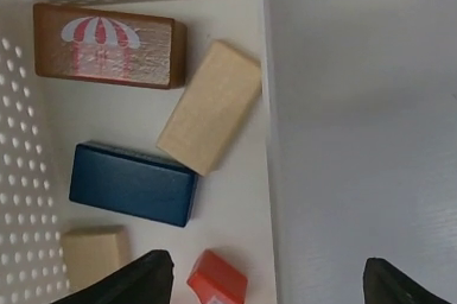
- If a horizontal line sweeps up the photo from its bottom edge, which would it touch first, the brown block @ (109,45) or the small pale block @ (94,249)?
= the small pale block
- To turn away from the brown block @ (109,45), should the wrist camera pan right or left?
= right
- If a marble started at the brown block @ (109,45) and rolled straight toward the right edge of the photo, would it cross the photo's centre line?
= yes
